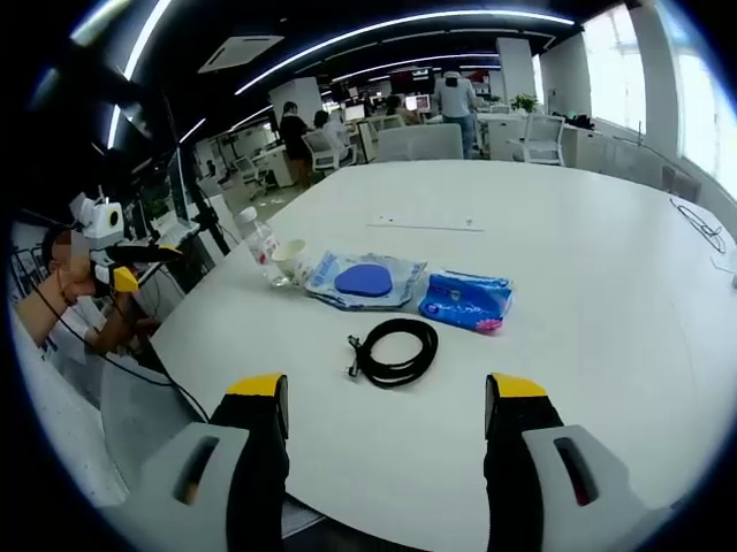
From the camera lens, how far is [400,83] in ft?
8.721

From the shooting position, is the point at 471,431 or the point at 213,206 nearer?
the point at 471,431

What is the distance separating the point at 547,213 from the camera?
514 millimetres

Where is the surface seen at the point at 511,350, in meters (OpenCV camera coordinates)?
(0.174, 0.111, 0.278)

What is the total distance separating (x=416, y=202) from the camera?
677 mm

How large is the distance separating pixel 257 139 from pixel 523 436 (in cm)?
643.4

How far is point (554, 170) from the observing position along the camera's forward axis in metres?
0.750

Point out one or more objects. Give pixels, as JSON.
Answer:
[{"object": "black cable", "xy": [394, 351]}]

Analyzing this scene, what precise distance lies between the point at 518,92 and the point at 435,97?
3733 mm

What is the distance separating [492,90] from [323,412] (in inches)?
249.52

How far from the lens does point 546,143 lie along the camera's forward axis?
1.766m

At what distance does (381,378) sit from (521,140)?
2.847 metres

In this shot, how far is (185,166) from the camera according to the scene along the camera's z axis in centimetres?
56.2

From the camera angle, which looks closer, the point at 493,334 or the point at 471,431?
the point at 471,431

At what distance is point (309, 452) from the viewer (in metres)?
0.220

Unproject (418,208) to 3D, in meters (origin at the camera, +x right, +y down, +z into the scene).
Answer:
(0.101, -0.161, 0.645)

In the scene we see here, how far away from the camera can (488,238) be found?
480 mm

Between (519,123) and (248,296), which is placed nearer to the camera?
(248,296)
